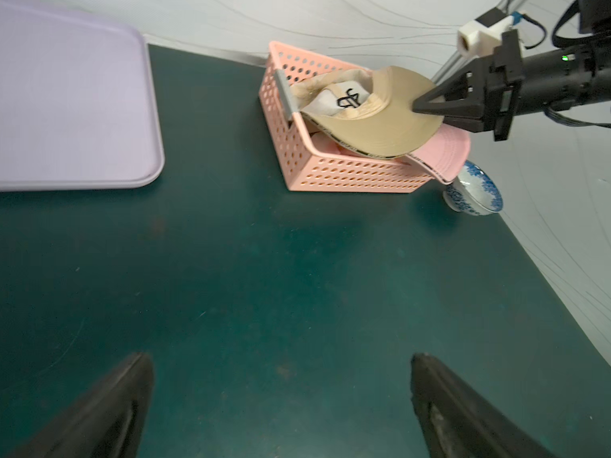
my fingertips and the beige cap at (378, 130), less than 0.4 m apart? Yes.
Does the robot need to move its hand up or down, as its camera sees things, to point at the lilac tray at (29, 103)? Up.
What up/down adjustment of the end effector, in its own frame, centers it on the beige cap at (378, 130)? 0.028 m up.
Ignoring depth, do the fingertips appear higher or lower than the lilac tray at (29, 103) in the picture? Lower.
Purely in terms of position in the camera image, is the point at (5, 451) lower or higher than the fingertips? Lower.
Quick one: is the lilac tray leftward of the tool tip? Yes.
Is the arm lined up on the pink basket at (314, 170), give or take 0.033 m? No.
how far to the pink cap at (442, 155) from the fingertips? 0.397 m.
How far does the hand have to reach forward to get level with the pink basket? 0.265 m.
